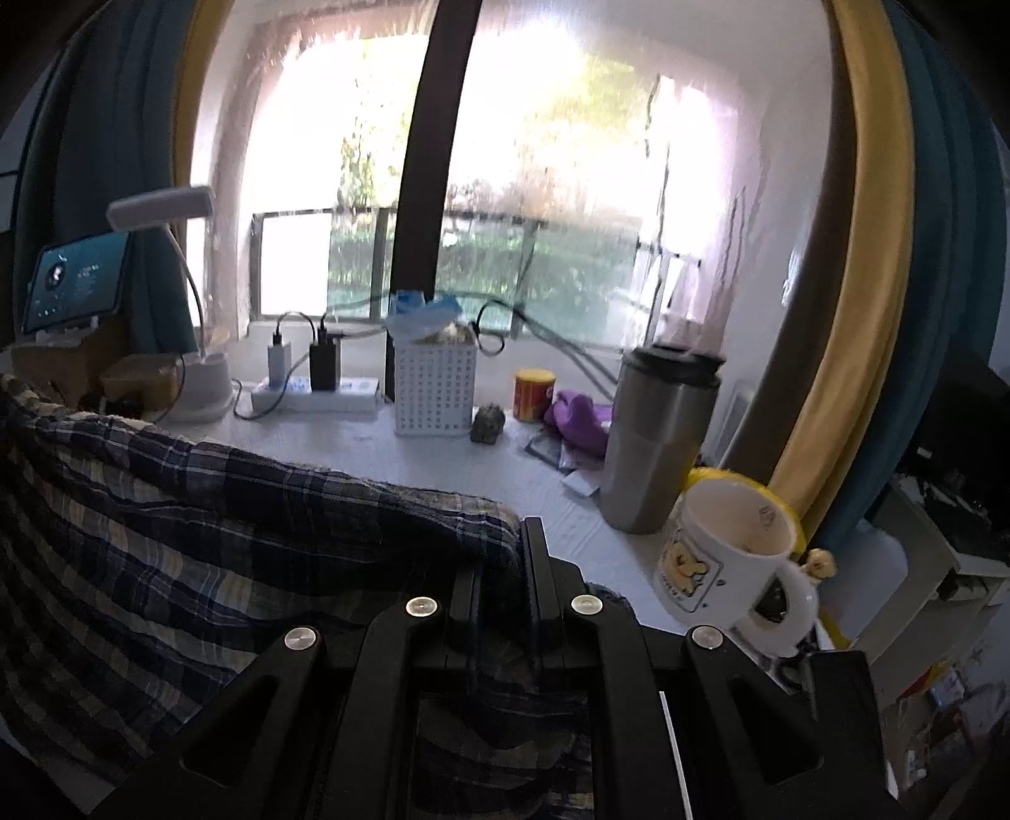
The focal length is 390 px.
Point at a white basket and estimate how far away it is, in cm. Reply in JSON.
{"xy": [433, 377], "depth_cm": 43.7}
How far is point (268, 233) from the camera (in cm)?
161.6
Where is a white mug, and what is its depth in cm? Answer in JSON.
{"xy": [713, 516], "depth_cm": 27.6}
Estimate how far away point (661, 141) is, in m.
1.40
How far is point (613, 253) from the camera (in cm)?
184.0
